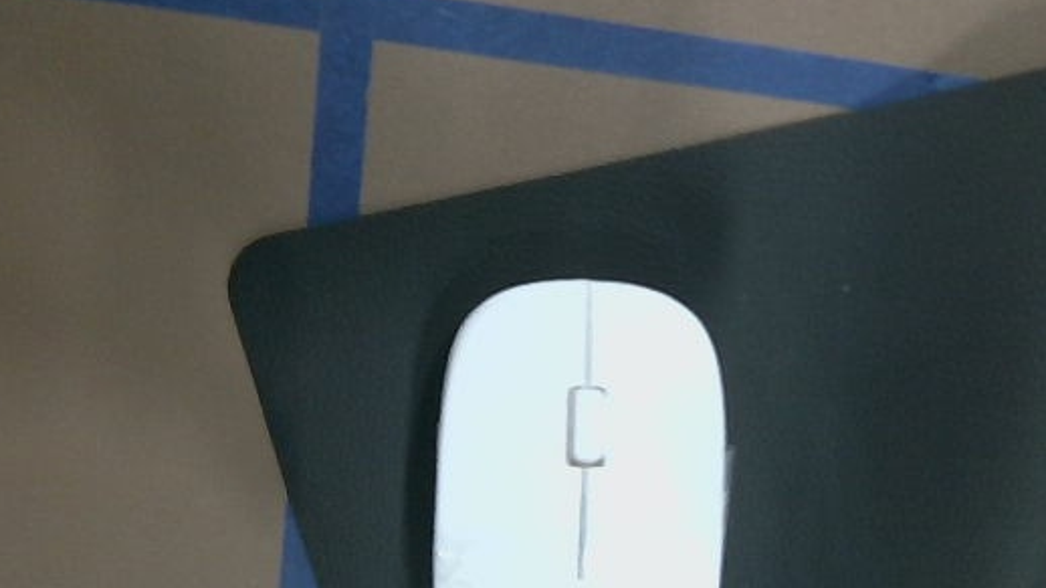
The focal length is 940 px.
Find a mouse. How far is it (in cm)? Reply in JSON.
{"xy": [580, 479], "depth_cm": 17.9}
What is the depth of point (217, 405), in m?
0.195
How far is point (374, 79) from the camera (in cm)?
18.5
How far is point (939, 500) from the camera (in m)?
0.210
